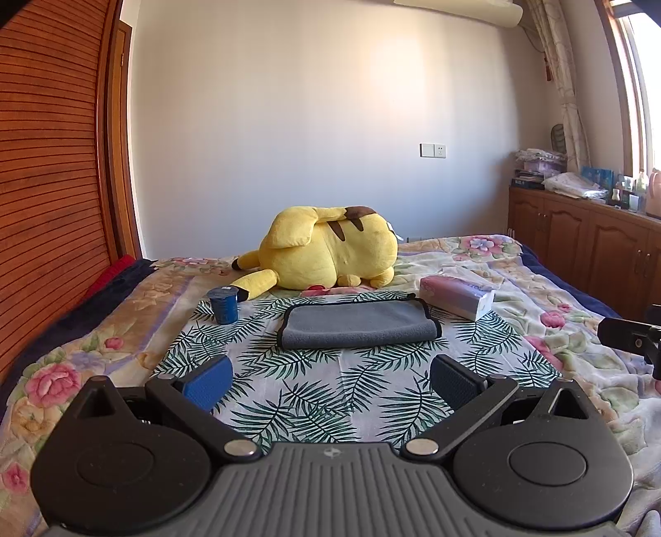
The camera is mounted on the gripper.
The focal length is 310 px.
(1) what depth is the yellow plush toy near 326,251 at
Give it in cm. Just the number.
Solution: 79.5
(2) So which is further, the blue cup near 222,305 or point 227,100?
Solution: point 227,100
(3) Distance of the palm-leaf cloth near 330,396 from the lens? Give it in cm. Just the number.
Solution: 40.0
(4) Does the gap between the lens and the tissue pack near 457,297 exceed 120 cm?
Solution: No
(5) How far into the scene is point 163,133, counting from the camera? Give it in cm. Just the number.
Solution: 149.2
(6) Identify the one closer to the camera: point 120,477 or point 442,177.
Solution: point 120,477
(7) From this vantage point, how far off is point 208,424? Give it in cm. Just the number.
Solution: 6.7
